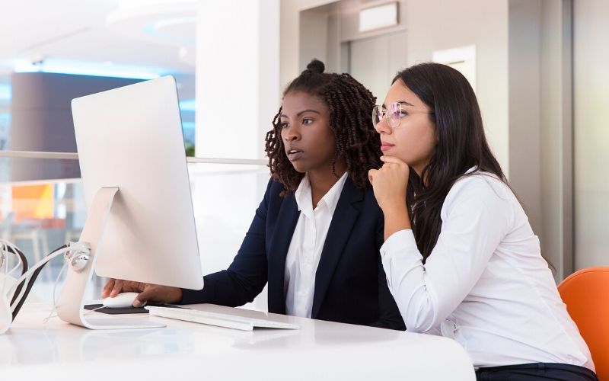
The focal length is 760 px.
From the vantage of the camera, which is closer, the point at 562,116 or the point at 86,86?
the point at 562,116

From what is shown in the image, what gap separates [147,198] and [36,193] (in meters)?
2.45

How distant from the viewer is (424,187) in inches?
67.8

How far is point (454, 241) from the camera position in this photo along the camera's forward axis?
1454 mm

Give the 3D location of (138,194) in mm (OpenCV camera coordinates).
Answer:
(-305, 8, 1407)

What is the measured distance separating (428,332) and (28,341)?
0.82 metres

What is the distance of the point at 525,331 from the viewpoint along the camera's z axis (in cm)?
146

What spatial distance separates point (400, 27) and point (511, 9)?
0.85 m

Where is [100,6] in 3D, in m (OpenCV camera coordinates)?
(-2.26, -2.04, 8.50)

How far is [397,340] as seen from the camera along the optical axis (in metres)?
1.20

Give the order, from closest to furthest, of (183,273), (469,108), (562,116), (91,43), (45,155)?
(183,273), (469,108), (45,155), (562,116), (91,43)

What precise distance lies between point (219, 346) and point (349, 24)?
3.89m

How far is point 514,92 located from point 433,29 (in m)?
0.65

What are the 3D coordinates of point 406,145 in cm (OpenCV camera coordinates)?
(23, -10, 169)

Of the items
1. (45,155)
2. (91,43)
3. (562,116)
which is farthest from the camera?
(91,43)

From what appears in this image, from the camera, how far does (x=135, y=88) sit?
4.56ft

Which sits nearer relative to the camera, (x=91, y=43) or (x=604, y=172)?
(x=604, y=172)

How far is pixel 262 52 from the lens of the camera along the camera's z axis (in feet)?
16.6

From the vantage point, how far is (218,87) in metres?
5.59

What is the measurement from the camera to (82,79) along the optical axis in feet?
39.1

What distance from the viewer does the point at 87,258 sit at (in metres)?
1.39

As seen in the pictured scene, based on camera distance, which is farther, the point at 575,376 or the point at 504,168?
the point at 504,168

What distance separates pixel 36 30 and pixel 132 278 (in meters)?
9.07
